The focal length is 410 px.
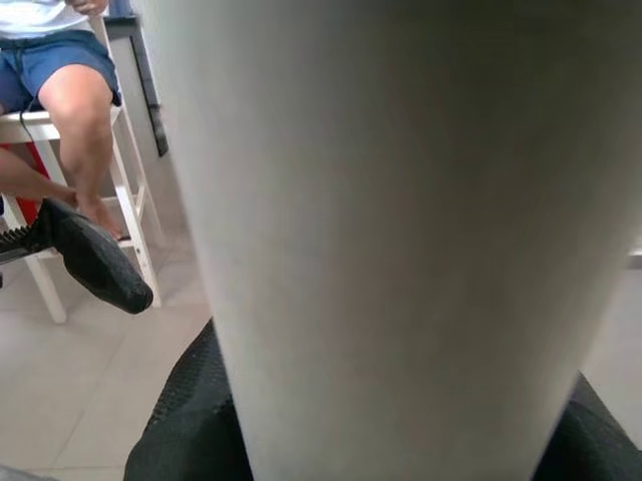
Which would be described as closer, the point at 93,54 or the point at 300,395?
the point at 300,395

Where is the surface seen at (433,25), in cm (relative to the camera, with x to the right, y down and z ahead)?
(1.2, -2.2, 4.3)

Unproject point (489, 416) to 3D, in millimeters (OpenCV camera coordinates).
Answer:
(25, 27, 61)

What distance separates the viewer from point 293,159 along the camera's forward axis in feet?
0.162

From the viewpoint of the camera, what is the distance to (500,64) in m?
0.044

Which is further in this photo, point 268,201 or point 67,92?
point 67,92

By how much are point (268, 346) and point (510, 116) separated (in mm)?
44

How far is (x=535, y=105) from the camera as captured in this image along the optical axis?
45 millimetres

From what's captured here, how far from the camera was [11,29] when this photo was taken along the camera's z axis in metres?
0.960

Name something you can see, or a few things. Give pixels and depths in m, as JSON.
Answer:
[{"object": "white stool", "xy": [40, 131], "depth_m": 1.013}]

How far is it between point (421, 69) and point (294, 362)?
0.141ft

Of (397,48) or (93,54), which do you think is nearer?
(397,48)

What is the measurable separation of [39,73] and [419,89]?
1.231 meters

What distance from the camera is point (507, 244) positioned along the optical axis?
50 millimetres

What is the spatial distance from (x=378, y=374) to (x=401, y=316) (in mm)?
10

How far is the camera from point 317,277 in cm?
5.4

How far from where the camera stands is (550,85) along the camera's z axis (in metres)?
0.044

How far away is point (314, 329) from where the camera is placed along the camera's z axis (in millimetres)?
57
